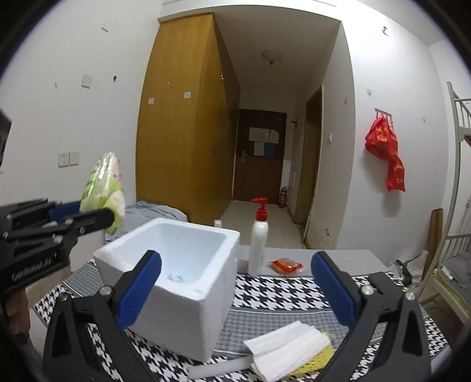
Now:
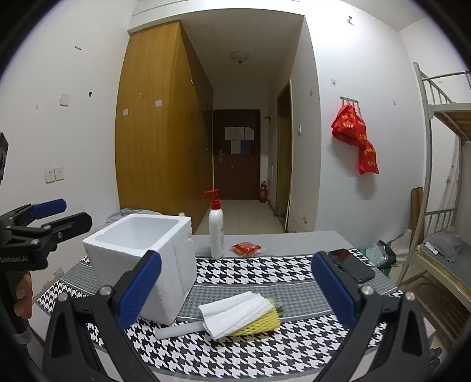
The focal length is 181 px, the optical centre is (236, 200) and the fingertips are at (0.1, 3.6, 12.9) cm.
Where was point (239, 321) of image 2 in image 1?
[296, 361]
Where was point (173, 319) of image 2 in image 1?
[209, 354]
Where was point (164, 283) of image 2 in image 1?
[207, 311]
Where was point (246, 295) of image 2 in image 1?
[296, 326]
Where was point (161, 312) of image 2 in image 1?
[197, 345]
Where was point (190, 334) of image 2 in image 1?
[230, 373]
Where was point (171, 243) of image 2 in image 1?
[223, 268]
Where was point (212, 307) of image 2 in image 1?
[263, 344]
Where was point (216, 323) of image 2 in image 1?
[269, 365]
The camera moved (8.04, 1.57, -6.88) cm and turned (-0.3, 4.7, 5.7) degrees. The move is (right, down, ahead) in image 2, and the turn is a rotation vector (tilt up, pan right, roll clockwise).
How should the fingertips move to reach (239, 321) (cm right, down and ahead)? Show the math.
Match in image 1: (296, 361)
Lens distortion: too large to triangulate
Depth by eye ~ 22.8 cm
Right of the camera ~ 0.5 cm
Down from the camera ~ 18.3 cm
Offset = (right, down, depth) - fingertips = (0.5, 18.3, 22.8) - (0.1, 3.6, 12.9) = (0.4, 14.7, 9.9) cm
Would closing now pinch that exact spot? no
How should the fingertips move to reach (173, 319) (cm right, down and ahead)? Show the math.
Match in image 1: (209, 354)
Lens distortion: too large to triangulate
Depth by eye ~ 25.3 cm
Right of the camera ~ -11.0 cm
Down from the camera ~ 21.0 cm
Offset = (right, down, depth) - fingertips = (-11.0, 21.0, 25.3) - (0.1, 3.6, 12.9) = (-11.1, 17.4, 12.4) cm
Would closing now pinch that exact spot? no
